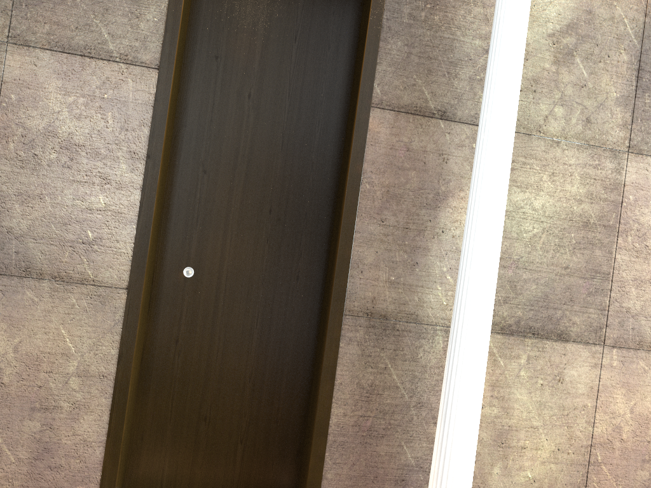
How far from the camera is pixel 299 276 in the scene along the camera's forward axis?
2.89 metres

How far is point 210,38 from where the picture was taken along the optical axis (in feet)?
9.23

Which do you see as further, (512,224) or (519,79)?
(512,224)

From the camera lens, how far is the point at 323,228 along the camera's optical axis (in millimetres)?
2905

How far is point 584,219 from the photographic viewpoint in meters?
2.87

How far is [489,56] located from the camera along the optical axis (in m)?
2.55

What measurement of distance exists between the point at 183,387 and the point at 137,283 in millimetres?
619

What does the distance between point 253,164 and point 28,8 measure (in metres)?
1.19

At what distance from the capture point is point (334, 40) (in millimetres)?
2908

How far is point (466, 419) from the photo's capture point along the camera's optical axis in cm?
245

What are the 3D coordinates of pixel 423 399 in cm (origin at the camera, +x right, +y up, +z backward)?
(48, -76, -275)

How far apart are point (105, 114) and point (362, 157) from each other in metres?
1.18

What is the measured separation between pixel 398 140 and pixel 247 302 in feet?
3.61

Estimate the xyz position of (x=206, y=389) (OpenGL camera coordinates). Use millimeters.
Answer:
(-593, -730, -2820)

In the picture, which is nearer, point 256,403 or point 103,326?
point 103,326

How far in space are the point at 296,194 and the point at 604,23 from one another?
1.80m

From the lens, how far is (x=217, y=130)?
2.82m

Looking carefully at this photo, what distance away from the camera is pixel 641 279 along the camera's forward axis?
2920 mm

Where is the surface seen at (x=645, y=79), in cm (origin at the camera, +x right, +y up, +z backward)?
(166, 85, -292)

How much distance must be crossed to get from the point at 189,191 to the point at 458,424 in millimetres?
1669
